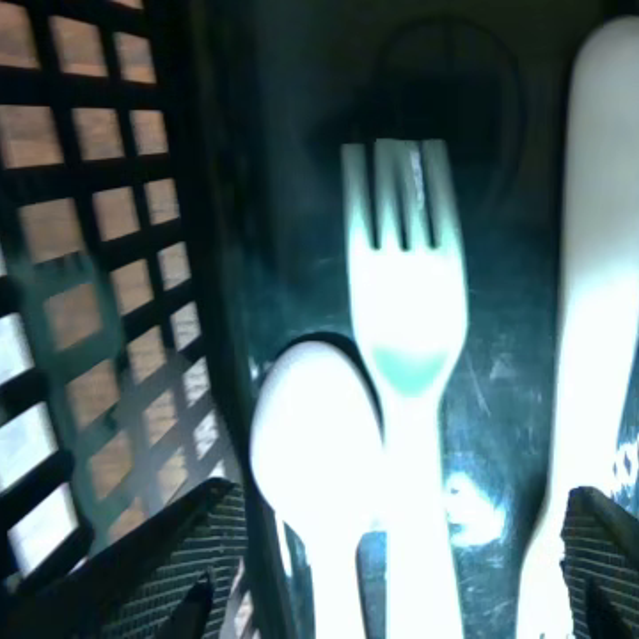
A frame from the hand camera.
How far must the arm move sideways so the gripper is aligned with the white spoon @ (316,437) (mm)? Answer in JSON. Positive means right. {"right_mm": -19}
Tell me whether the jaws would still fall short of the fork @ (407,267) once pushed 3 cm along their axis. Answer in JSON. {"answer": true}
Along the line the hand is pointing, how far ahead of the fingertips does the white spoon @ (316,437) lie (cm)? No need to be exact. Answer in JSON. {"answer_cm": 4}
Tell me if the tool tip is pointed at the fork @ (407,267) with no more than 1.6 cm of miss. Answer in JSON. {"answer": false}
